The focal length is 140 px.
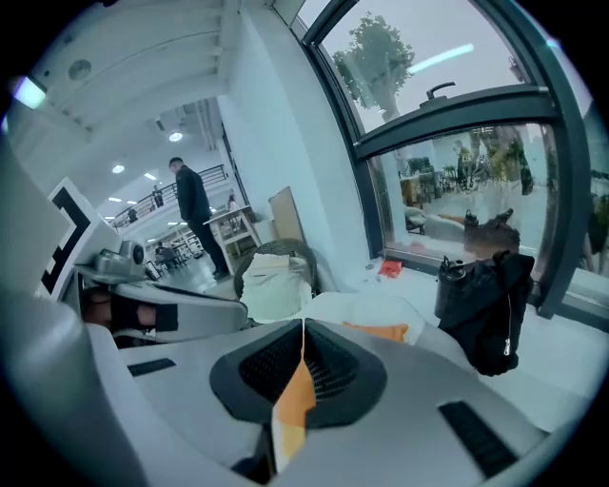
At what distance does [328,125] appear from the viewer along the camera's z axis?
593mm

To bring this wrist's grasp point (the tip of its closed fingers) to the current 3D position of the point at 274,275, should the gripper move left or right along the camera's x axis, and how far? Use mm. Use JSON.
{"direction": "left", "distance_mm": 160}

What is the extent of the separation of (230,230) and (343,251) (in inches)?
62.99

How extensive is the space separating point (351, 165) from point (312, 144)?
9.61 inches

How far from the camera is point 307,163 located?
0.61 metres

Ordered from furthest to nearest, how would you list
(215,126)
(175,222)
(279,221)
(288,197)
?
1. (175,222)
2. (215,126)
3. (279,221)
4. (288,197)

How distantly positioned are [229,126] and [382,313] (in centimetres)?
305.2

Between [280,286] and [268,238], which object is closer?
[280,286]

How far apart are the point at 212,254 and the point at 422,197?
2.17m

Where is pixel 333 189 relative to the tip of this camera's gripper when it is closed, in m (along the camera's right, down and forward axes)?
(0.147, -0.339, 0.562)

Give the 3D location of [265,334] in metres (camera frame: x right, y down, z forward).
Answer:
(-0.024, 0.053, 0.079)

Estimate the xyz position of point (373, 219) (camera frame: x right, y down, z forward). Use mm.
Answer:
(408, -171, 800)

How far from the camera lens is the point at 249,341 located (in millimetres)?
67

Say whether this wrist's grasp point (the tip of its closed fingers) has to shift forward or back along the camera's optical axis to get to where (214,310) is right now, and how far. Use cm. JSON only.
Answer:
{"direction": "back", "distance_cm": 1.8}

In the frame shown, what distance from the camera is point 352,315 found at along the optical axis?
0.47 meters

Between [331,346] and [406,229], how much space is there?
0.92 m

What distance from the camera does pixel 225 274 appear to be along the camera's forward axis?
1.81 metres

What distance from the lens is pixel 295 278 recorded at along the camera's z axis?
0.73 meters

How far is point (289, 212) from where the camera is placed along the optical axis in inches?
42.54

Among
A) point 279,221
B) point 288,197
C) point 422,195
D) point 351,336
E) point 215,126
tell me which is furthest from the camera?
point 215,126

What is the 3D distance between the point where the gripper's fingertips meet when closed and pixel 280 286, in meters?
0.59

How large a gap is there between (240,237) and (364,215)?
148.1 centimetres

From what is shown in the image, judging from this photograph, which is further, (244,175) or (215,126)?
(215,126)

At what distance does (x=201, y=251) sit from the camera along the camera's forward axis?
454.6 cm

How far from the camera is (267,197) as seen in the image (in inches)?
58.71

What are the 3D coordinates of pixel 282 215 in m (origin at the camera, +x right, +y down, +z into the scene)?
(-0.207, -0.292, 1.263)
